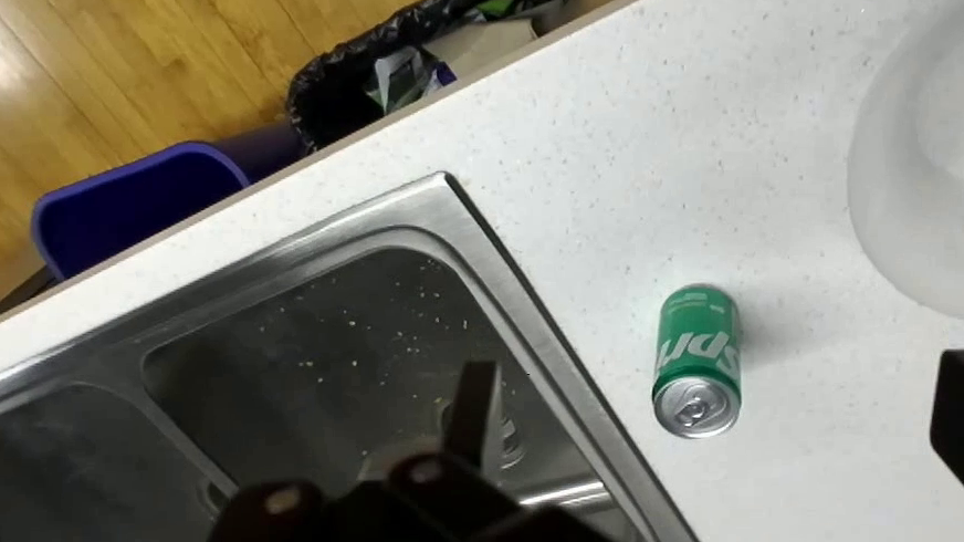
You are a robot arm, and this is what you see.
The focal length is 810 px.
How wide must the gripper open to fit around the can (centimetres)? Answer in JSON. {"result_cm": 5.4}
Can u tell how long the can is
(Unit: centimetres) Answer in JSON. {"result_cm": 10.9}
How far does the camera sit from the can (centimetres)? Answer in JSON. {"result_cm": 55.2}
